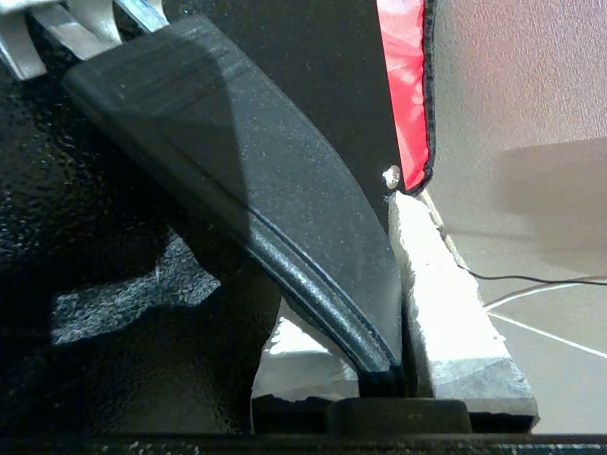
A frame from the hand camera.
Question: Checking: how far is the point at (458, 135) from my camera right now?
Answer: The point at (458, 135) appears at a camera distance of 374 millimeters.

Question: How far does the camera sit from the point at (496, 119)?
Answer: In this image, the depth of the point at (496, 119) is roughly 335 millimeters.

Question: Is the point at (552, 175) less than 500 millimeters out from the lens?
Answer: yes

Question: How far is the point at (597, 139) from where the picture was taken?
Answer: Relative to the camera, the point at (597, 139) sits at a depth of 290 millimeters.

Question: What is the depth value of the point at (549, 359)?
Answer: Seen from the camera, the point at (549, 359) lies at a depth of 581 millimeters.

